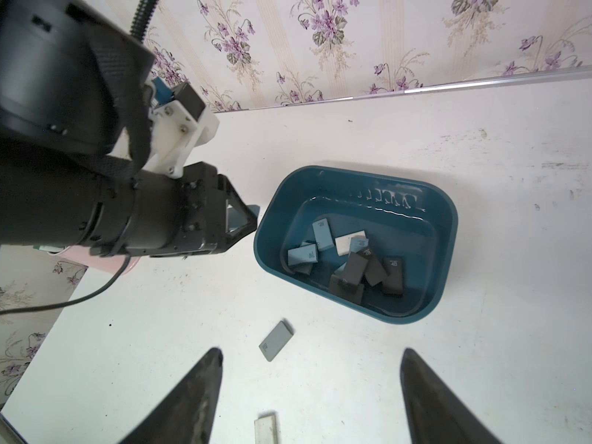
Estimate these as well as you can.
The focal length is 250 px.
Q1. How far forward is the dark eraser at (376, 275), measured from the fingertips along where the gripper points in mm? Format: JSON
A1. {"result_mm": 195}

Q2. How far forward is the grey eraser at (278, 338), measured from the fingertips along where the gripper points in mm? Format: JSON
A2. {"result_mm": 177}

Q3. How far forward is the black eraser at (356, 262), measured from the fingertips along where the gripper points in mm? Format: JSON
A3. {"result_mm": 201}

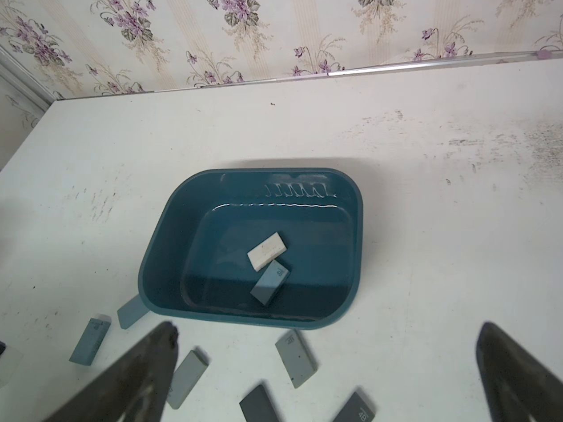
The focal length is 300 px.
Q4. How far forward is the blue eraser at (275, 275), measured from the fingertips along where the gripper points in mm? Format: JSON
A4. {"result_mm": 204}

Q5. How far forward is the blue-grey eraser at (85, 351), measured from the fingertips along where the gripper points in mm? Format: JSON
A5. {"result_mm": 161}

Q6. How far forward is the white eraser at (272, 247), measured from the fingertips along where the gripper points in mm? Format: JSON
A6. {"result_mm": 233}

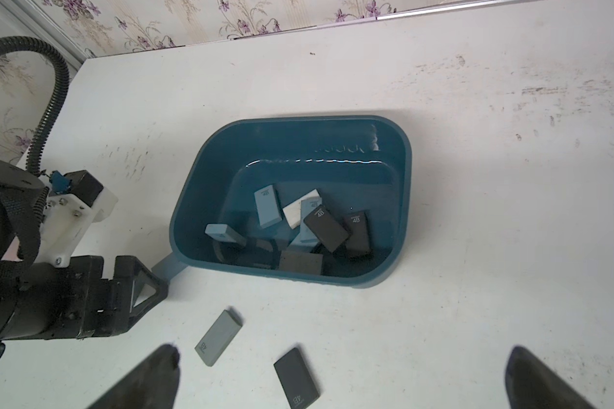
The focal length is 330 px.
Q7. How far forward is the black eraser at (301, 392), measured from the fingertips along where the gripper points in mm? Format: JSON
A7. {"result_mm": 118}

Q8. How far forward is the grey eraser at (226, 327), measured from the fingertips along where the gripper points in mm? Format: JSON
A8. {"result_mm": 174}

